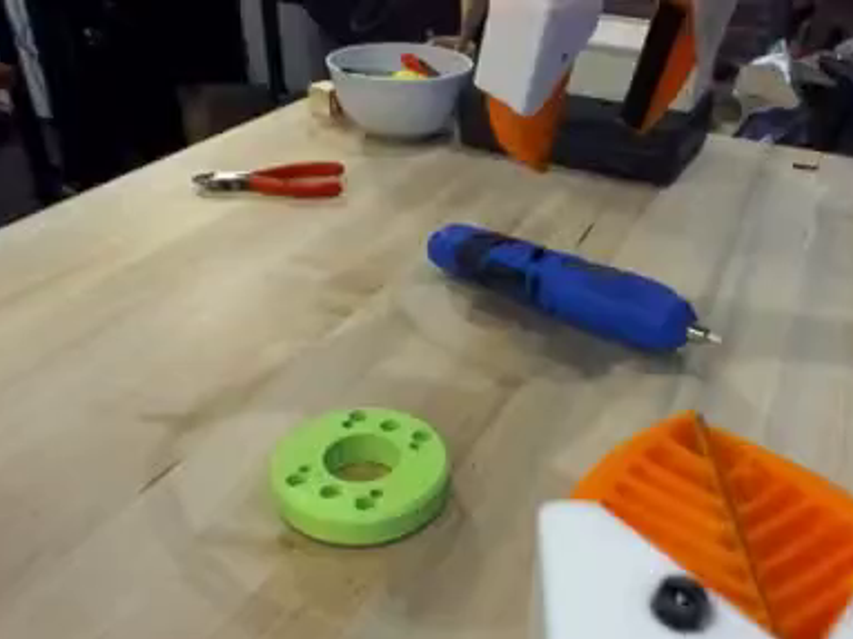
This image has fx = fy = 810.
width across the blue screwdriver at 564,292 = 4.6 cm.
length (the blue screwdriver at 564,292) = 21.3 cm.
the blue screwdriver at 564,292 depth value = 54.0 cm.
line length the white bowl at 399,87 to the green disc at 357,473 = 51.1 cm.
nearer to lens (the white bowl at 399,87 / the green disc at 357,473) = The green disc.
